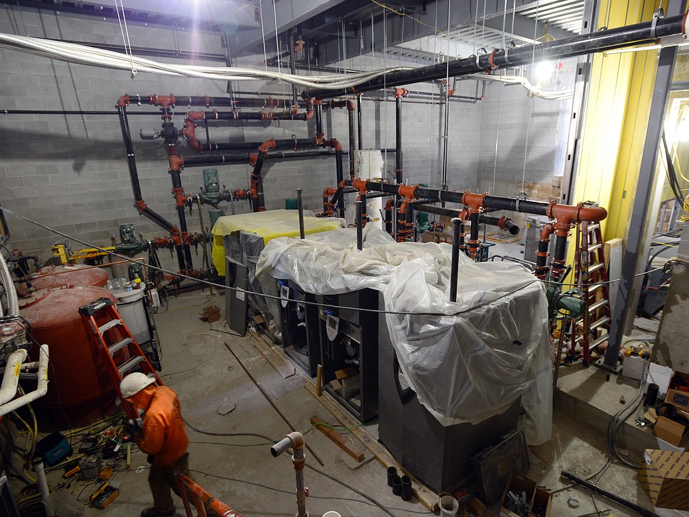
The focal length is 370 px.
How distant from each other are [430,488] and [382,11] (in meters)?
5.44

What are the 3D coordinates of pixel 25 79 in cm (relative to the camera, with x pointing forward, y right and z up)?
(477, -400, 225)

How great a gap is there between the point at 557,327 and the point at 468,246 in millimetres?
1361

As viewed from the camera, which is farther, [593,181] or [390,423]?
[593,181]

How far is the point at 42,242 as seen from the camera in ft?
16.9

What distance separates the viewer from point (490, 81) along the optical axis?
865 centimetres

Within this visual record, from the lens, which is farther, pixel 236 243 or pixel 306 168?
pixel 306 168

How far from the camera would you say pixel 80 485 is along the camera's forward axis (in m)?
2.76

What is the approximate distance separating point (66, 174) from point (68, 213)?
53 cm

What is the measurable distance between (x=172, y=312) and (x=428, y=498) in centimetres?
443

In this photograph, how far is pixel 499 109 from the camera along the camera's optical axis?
782 centimetres

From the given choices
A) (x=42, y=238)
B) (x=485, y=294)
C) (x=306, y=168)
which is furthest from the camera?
(x=306, y=168)

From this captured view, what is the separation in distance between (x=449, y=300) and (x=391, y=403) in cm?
99

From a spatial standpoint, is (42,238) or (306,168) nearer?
(42,238)

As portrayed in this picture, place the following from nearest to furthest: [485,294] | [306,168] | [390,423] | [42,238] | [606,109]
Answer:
[485,294]
[390,423]
[606,109]
[42,238]
[306,168]

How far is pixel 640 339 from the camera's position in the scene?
400 centimetres

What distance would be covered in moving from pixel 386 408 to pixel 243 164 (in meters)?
5.03

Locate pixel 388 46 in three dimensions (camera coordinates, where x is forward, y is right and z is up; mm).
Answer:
(5395, 660, 3148)

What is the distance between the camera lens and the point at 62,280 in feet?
12.1

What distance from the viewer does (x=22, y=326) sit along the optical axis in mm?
2432

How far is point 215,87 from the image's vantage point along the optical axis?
596 cm

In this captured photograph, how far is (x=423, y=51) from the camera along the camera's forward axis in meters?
6.70

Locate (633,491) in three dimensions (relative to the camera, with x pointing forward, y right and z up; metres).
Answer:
(2.44, 2.00, -1.61)
